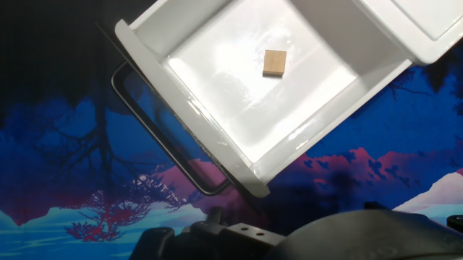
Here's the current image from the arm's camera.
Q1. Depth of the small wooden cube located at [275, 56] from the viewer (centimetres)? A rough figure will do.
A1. 30

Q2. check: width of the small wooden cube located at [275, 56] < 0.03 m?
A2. Yes.

